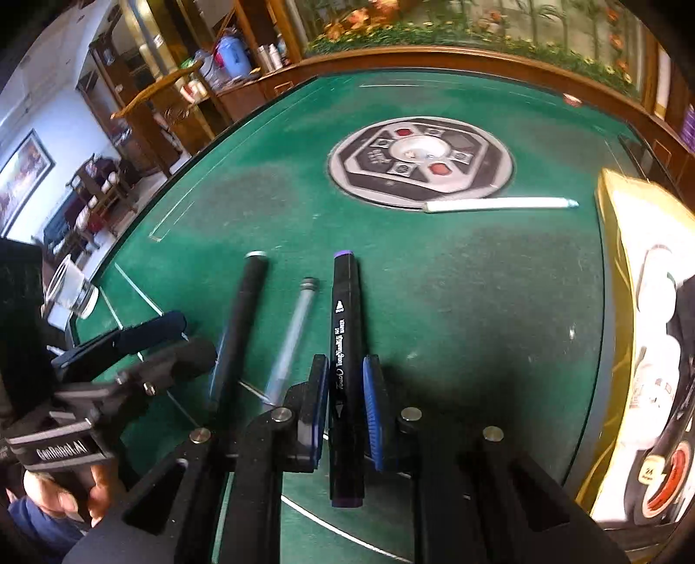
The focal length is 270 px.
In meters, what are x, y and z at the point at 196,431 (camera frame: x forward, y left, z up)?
(0.065, 0.046, -0.043)

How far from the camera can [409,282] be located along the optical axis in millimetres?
164

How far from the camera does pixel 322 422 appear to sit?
8.1 cm

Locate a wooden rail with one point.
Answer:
(435, 61)

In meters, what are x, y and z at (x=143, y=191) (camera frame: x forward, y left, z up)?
(2.671, 2.755, 1.378)

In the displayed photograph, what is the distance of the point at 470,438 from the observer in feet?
0.214

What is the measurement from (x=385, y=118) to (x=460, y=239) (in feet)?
0.784

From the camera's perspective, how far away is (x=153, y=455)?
0.437ft

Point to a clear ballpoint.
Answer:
[291,339]

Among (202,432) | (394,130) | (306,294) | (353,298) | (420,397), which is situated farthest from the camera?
(394,130)

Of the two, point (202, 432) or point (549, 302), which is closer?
point (202, 432)

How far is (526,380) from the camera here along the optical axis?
0.115 metres

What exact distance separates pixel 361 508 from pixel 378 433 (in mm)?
72

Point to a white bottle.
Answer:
(656, 295)

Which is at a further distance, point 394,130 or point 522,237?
point 394,130

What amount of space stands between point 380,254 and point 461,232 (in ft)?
0.201

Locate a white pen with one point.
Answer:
[500, 204]

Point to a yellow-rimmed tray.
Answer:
(608,243)

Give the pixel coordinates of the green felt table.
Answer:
(478, 304)

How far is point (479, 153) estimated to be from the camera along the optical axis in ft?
0.726

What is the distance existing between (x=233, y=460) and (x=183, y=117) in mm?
1252

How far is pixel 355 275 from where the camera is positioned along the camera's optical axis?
16.3 cm

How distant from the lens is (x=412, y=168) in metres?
0.225
